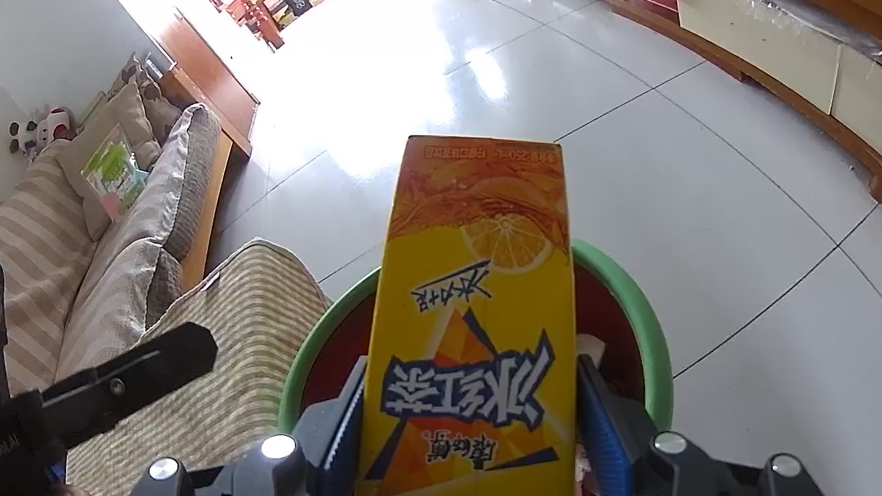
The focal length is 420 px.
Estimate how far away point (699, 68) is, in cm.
89.0
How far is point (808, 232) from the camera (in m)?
0.573
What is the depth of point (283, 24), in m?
3.424
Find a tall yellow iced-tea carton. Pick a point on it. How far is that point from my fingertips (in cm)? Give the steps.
Where the fingertips would meet: at (478, 374), depth ≈ 12.9 cm
Tall yellow iced-tea carton: at (478, 268), depth ≈ 11.6 cm
Forward = object depth - fingertip depth = 11.6 - 12.9 = -1.3 cm
Right of the fingertips ≈ 0.0 cm
Down from the fingertips ≈ -3.4 cm
Total distance = sqrt(forward^2 + right^2 + down^2) = sqrt((-1.3)^2 + 0.0^2 + (-3.4)^2) = 3.6 cm
